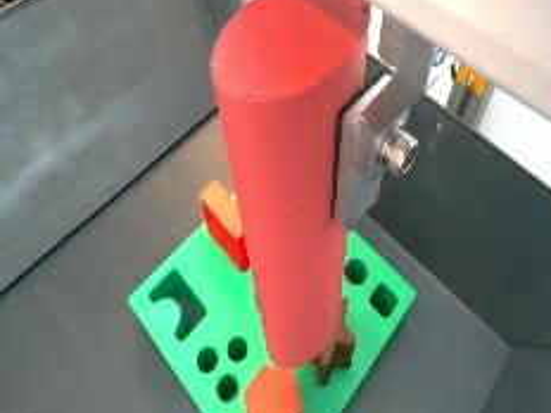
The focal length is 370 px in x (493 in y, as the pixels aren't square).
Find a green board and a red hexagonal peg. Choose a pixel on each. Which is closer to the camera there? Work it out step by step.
Green board: pixel (198, 307), depth ≈ 43.8 cm
Red hexagonal peg: pixel (274, 402), depth ≈ 31.5 cm
Comparison: 31.5 < 43.8
Answer: red hexagonal peg
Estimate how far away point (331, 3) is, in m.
0.113
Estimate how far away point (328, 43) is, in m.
0.106
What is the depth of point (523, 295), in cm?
40.9
